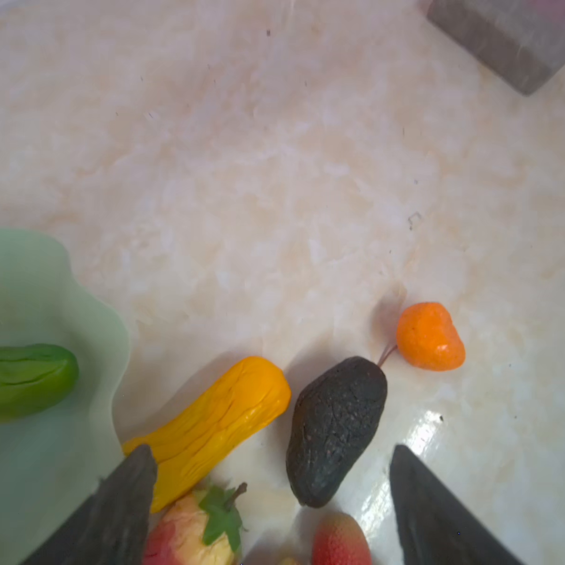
Is it wrong to say the grey block @ column 518, row 44 isn't to the right of the dark bumpy avocado?

Yes.

Which way could the grey block @ column 518, row 44 slide in the image and risk hitting the dark bumpy avocado, right or left?

Left.

If you set aside whichever of the dark bumpy avocado and the grey block @ column 518, row 44 is farther from the camera, is the grey block @ column 518, row 44 what remains?

No.

